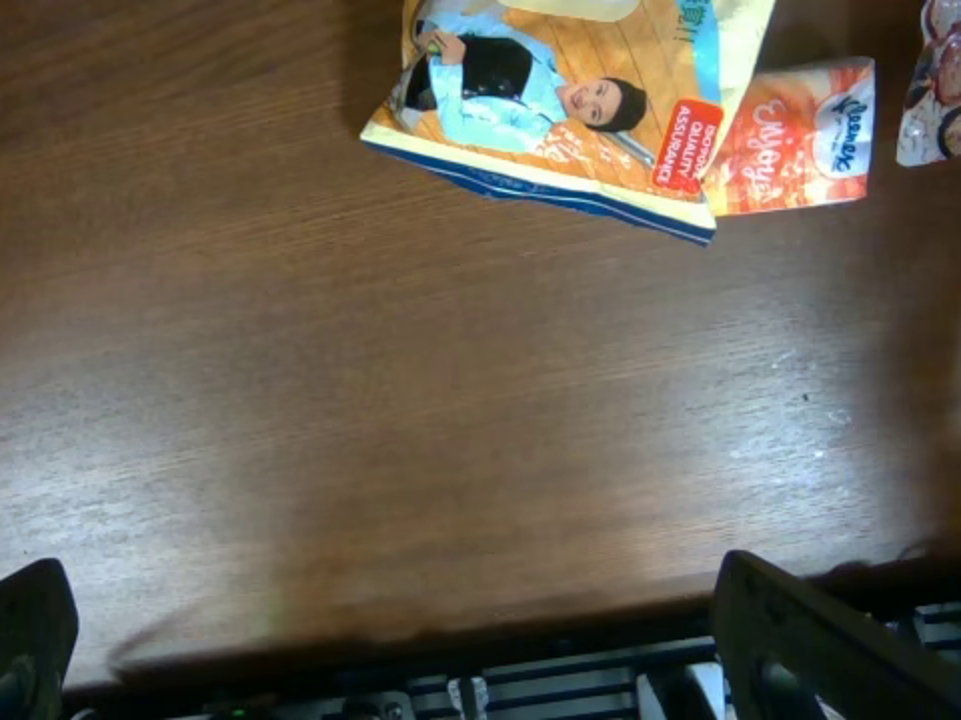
Projected onto the approach axis, the distance from the fingertips to the snack packet located at (559, 107) comes to 6.4 inches.
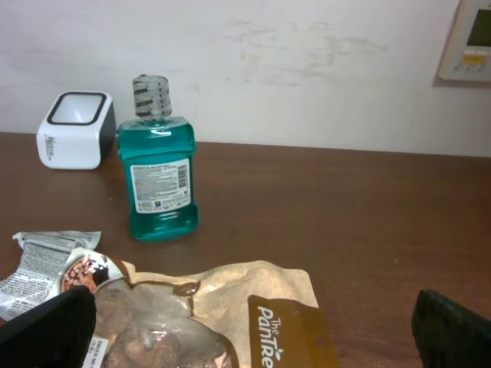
Projected onto the approach axis, the distance from the fingertips to the packet located at (227, 317) comes to 4.4 inches.
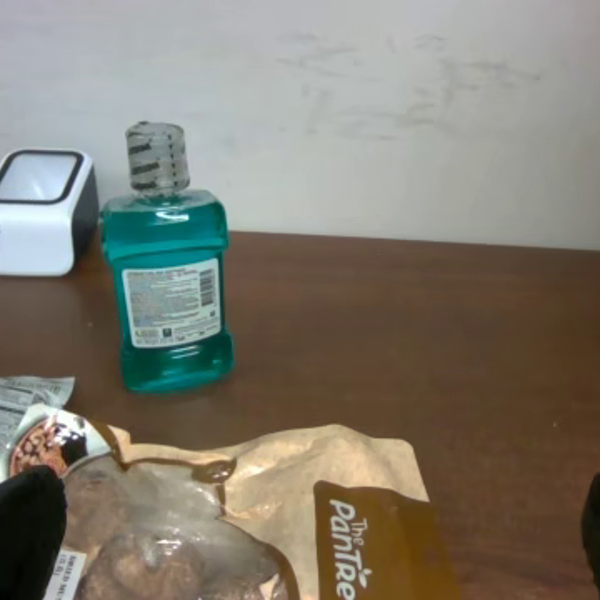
Projected onto the approach axis, the distance from the fingertips to the blue bottle located at (165, 239) comes to 9.2 inches.
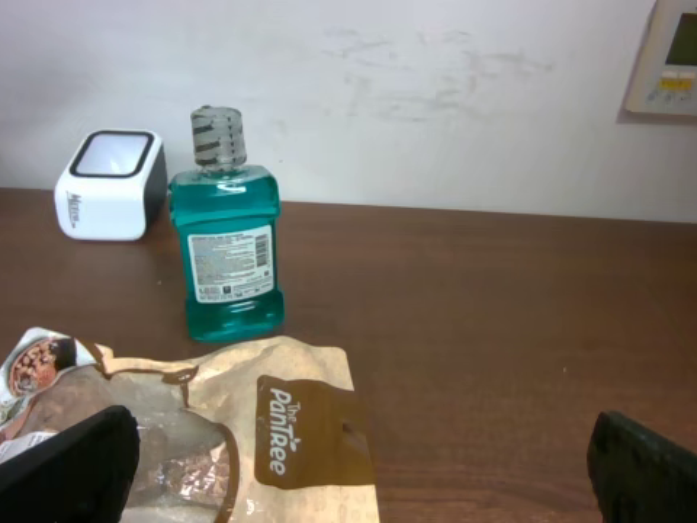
Projected onto the approach axis, the distance from the fingertips to the packet located at (247, 413) comes to 5.6 inches.
